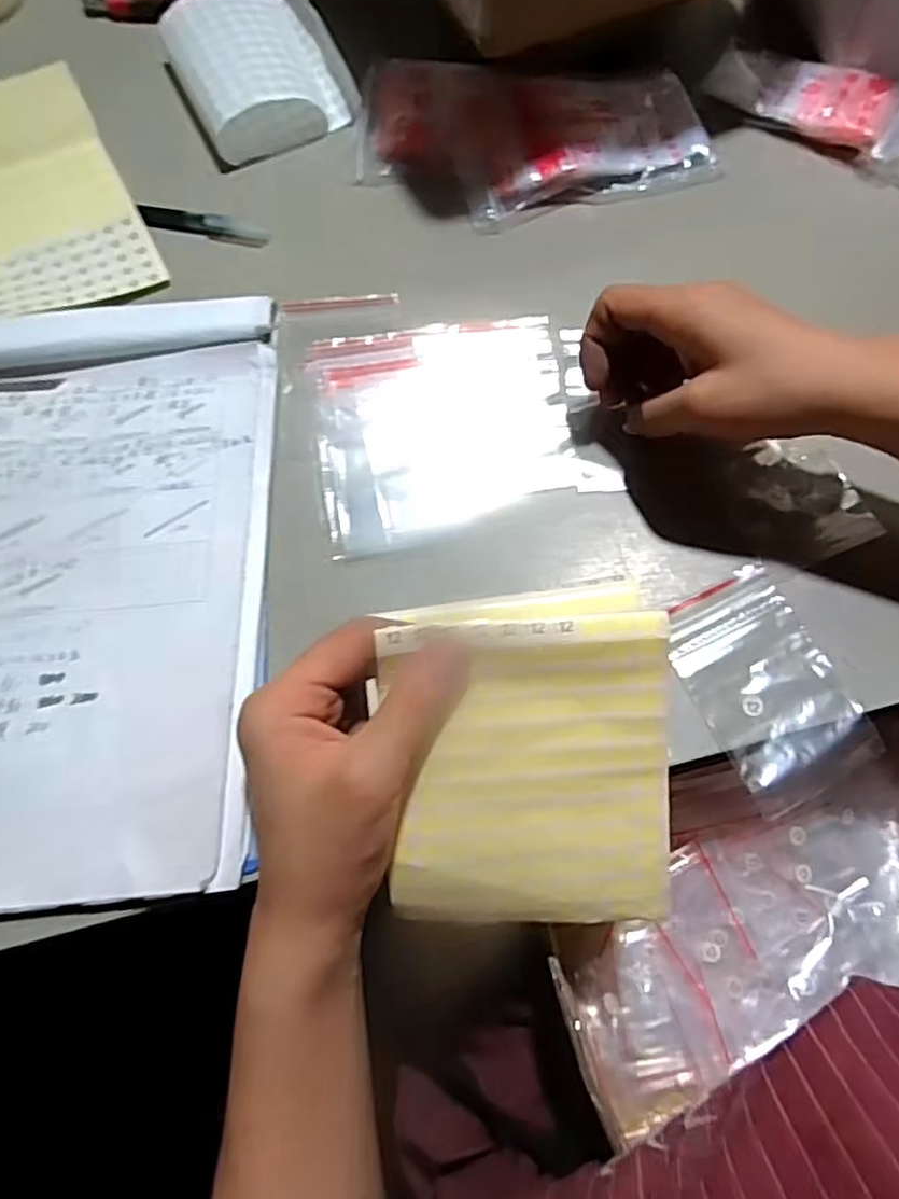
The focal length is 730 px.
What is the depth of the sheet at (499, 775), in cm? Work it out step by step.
Opposite edges: (518, 597), (518, 923)
Real size ~ 14.2 cm
Size in the image = 923 - 597 = 326 px
Depth = focal length * real size / size in the image = 730 * 14.2 / 326 = 31.8 cm
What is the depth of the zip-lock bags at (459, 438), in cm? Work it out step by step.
Opposite edges: (316, 447), (575, 411)
Real size ~ 14.6 cm
Size in the image = sqrt((575 - 316)**2 + (447 - 411)**2) = 261 px
Depth = focal length * real size / size in the image = 730 * 14.6 / 261 = 40.8 cm
